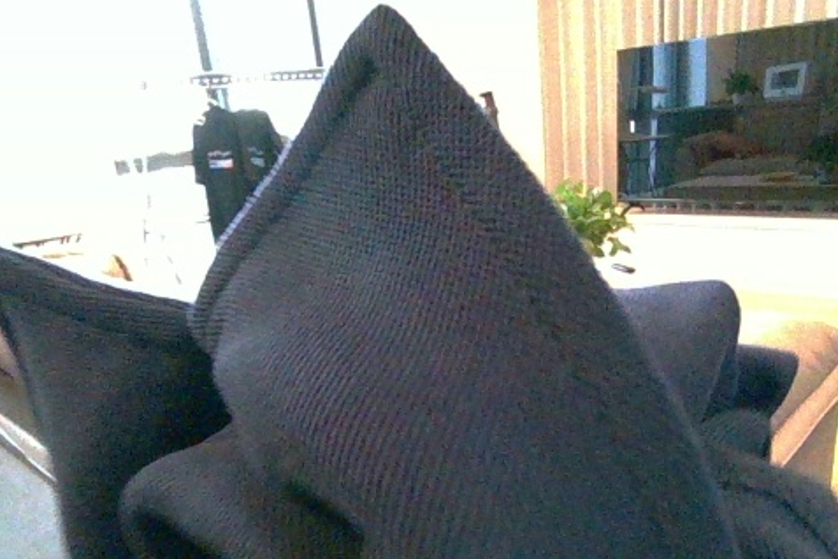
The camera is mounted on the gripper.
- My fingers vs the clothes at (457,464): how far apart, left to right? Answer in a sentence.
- With respect to the gripper tips, the lateral displacement of the clothes at (457,464) is 0.9 cm left.
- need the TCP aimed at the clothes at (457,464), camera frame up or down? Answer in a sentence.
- In the camera picture, the vertical way to aim at the clothes at (457,464) is up.
